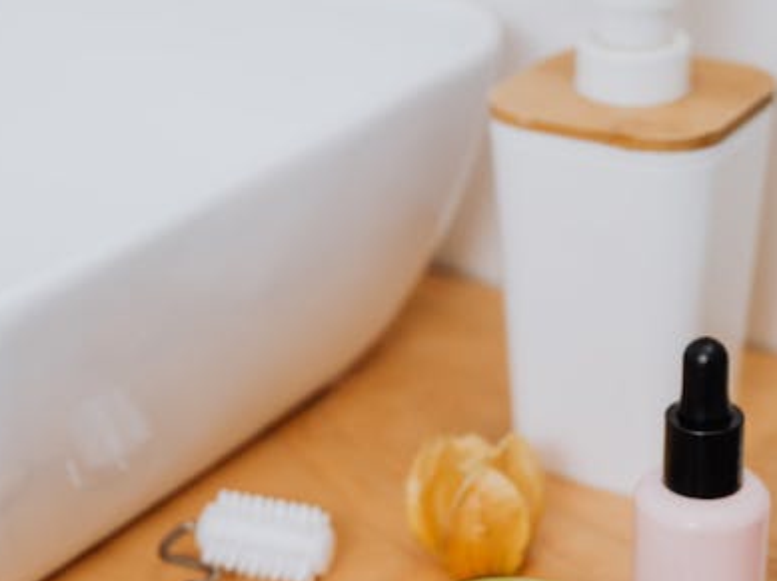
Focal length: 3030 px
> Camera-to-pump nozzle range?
About 32.8 inches.
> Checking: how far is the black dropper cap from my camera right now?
About 29.1 inches.
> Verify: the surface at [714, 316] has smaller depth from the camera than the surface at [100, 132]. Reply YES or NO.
YES.
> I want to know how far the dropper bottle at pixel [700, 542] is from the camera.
About 29.5 inches.
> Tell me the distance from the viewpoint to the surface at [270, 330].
About 33.5 inches.
